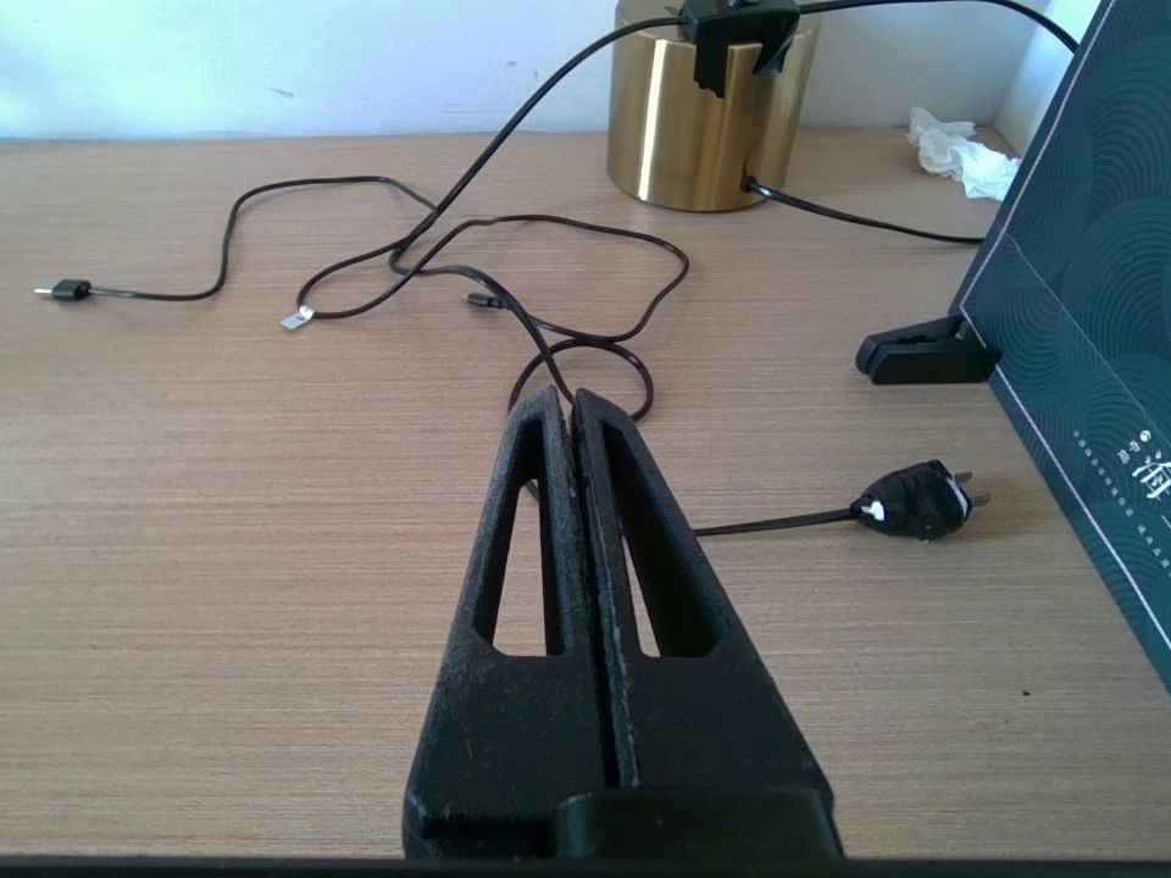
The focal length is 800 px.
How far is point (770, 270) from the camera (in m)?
0.460
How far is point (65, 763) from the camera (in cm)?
27.7
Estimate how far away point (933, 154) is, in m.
0.517
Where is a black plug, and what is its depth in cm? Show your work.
Position in the image: (917, 504)
Endpoints: (894, 472), (946, 535)
Size in pixels = √((946 - 894)² + (535 - 472)²) = 82 px
Real size ≈ 3.2 cm
Distance from the camera = focal length × real size / size in pixels = 800 × 3.2 / 82 = 31.2 cm
